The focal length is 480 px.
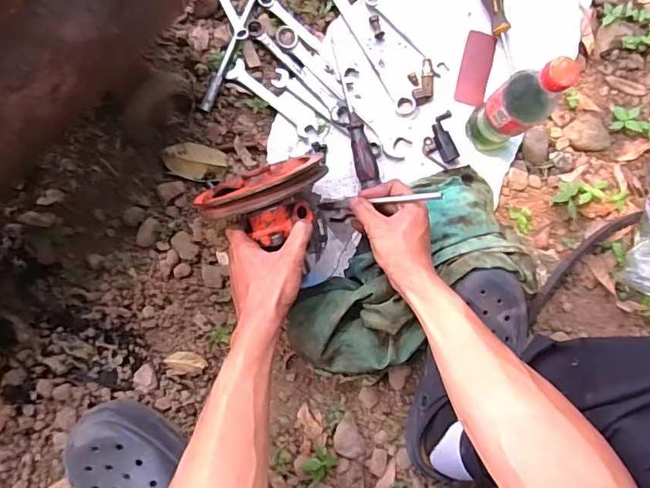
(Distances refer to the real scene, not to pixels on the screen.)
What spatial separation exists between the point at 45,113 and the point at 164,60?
0.238 m

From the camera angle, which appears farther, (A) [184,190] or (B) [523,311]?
(A) [184,190]

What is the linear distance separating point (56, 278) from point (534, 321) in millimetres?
598

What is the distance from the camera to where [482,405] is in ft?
1.262

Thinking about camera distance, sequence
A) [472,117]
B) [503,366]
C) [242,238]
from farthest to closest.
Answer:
[472,117] > [242,238] > [503,366]

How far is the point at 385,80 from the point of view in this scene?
626 millimetres

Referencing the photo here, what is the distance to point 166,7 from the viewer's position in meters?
0.467

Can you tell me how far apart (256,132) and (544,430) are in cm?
47.3

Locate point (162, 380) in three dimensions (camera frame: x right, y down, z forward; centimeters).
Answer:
(-19.4, 16.5, 60.8)

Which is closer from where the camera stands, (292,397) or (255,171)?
(255,171)

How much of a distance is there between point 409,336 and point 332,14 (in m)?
0.429

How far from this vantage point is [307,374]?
0.621 meters

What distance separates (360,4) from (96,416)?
586mm

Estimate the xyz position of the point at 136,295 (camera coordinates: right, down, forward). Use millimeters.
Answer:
(-226, 62, 607)

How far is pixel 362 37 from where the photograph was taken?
24.59 inches

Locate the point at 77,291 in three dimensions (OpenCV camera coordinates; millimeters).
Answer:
(-295, 56, 610)

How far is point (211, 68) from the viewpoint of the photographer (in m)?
0.627

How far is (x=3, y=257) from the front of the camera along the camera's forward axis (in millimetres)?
608

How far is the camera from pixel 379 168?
61.8 cm

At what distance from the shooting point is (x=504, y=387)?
0.377 m

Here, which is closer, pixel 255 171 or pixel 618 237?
pixel 255 171

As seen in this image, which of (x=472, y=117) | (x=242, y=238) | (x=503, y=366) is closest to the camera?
(x=503, y=366)

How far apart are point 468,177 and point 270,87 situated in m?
0.280
